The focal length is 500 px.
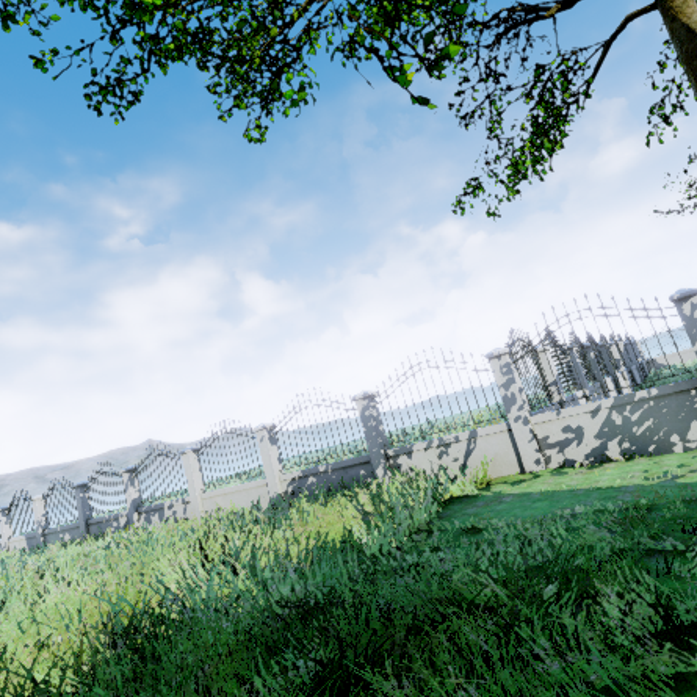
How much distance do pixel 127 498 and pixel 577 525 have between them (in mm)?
15207

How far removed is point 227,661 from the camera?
3.69 meters

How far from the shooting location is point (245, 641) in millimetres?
3887

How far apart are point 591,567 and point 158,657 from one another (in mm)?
3491

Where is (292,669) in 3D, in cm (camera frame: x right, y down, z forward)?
(-39, 221, 357)

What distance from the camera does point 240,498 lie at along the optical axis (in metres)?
13.7

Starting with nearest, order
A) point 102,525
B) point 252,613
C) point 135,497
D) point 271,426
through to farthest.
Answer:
point 252,613, point 271,426, point 135,497, point 102,525

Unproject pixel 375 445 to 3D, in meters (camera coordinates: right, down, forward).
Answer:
(0.57, 2.12, 11.15)

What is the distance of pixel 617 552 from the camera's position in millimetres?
4048

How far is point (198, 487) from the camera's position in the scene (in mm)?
14638

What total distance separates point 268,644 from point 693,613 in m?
2.91

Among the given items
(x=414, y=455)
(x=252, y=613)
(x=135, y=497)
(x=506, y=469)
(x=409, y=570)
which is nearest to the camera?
(x=252, y=613)

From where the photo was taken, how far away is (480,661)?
9.56 feet

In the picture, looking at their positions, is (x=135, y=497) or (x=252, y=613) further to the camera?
(x=135, y=497)

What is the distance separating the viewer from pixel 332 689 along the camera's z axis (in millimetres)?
3363

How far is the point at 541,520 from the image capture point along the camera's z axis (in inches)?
232

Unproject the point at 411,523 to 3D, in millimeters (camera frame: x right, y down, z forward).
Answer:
(854, 2404, 7055)

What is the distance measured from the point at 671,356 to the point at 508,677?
35.8 m

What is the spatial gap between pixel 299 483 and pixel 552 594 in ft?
30.7

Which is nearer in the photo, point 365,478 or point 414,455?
point 414,455

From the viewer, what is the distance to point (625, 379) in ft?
73.5

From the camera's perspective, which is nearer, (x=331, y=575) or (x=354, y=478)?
(x=331, y=575)

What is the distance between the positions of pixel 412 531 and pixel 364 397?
14.5 feet
